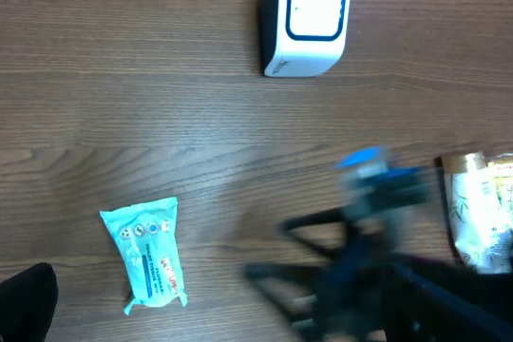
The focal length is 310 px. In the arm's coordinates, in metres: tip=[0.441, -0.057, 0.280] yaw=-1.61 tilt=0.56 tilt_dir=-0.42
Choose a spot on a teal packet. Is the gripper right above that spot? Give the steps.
Teal packet: pixel (141, 223)
Where the gripper would land: (159, 214)
Error right in the image ≈ -0.021 m
Error up in the image ≈ -0.011 m
Image right, in the arm's axes = (cos(yaw), sin(yaw)) = (cos(-1.61), sin(-1.61)) = (-0.039, -0.999)
Image up, in the arm's axes = (-sin(yaw), cos(yaw)) = (0.999, -0.039)
Move = error right × image right + error up × image up = -0.021 × (-0.039, -0.999) + (-0.011) × (0.999, -0.039) = (-0.010, 0.021) m
Target = tip + move = (0.441, -0.057) + (-0.010, 0.021) = (0.431, -0.036) m
Length of the move = √((-0.010)² + 0.021²) = 0.023 m
Lined up (within 0.02 m)? 0.023 ≥ 0.02, so no
